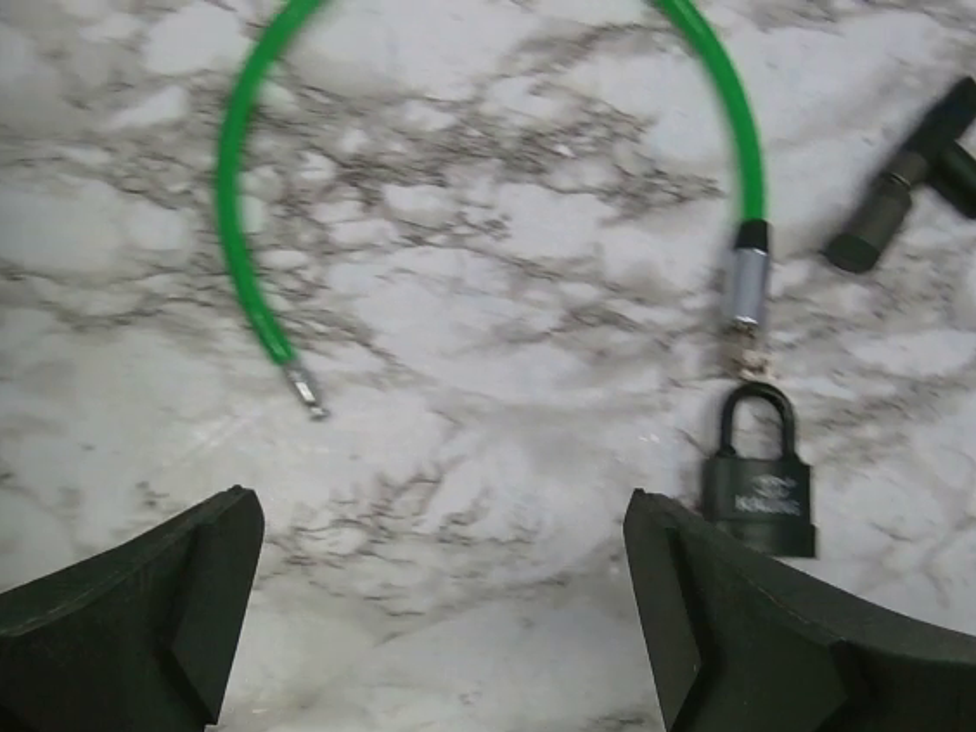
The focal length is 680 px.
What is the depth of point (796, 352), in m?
0.364
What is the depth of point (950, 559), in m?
0.360
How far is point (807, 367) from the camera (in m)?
0.363
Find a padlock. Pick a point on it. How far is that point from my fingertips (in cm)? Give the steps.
Where the fingertips would meet: at (442, 509), depth: about 14.9 cm
Padlock: at (753, 497), depth: about 32.8 cm
Forward = object depth - fingertip depth = 32.8 - 14.9 = 17.9 cm
Right of the fingertips: about 14.3 cm
Down from the fingertips: about 1.7 cm
Distance = sqrt(forward^2 + right^2 + down^2) = sqrt(17.9^2 + 14.3^2 + 1.7^2) = 23.0 cm
